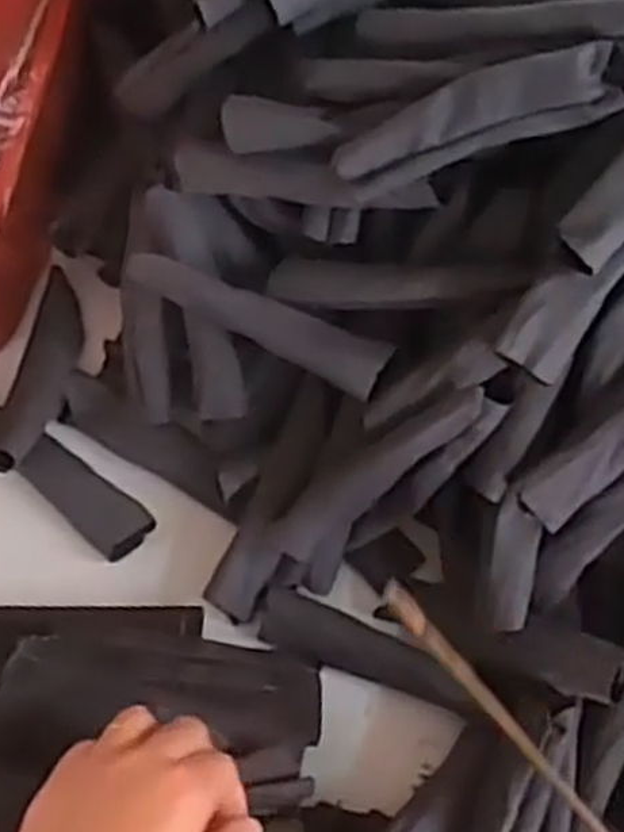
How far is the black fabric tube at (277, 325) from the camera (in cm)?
57.1
